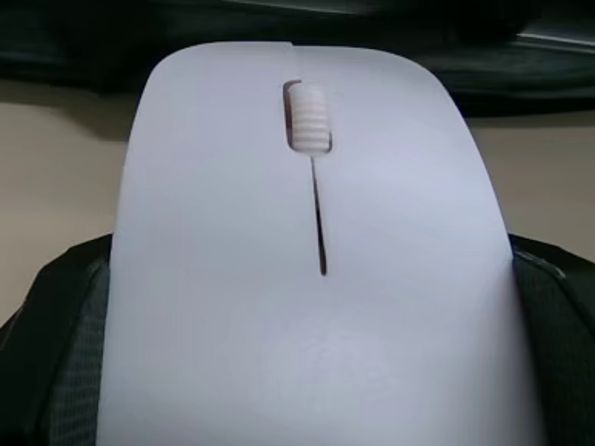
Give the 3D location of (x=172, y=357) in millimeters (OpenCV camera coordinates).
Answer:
(-15, 16, 71)

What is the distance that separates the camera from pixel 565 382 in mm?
72

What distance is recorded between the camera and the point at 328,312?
0.248ft

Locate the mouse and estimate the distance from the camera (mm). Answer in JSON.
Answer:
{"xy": [311, 282], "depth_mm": 77}

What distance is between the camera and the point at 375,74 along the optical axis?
4.10 inches

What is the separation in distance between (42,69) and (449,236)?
183mm

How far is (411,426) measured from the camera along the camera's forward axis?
71mm

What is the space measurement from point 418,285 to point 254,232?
22mm

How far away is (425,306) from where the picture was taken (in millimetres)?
78

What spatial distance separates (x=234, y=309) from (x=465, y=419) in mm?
29

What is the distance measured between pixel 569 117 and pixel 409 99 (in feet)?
0.445

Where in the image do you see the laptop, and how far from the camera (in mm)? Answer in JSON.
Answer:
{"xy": [585, 37], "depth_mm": 209}

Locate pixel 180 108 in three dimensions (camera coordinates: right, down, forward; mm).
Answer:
(-18, -18, 93)

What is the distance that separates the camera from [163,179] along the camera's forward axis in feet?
0.276

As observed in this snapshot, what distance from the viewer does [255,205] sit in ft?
0.270

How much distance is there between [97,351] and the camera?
6.9 cm
